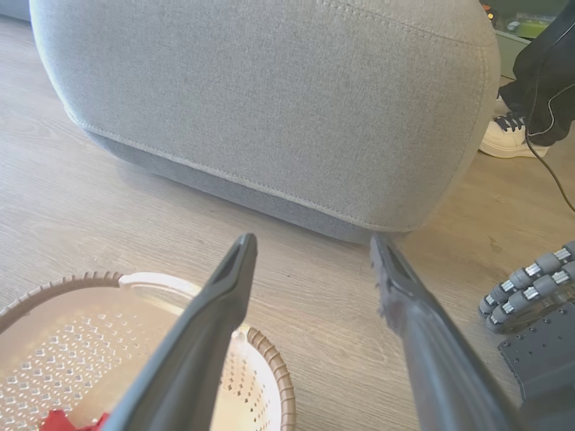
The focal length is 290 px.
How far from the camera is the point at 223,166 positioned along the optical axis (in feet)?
1.34

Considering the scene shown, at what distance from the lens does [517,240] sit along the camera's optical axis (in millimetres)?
569

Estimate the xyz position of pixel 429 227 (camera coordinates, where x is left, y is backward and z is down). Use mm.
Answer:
(-284, -565, 25)

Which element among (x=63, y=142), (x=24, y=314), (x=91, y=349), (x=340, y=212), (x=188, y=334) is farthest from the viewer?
(x=63, y=142)

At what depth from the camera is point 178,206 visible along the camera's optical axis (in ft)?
1.71

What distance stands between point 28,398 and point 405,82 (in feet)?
1.43

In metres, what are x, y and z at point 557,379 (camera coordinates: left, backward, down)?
(-0.297, -0.284, 0.183)

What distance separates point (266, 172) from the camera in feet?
1.25

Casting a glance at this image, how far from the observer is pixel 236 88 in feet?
1.04

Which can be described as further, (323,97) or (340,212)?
(340,212)

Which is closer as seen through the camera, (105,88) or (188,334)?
(188,334)

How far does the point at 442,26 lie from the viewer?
244 mm

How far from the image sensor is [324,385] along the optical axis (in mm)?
360

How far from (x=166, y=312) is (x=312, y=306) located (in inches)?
8.57

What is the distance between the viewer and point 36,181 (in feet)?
1.68

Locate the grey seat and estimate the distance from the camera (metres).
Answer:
(277, 102), 0.309 metres

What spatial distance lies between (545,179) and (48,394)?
1.09m

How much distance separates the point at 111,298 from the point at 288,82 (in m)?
0.26
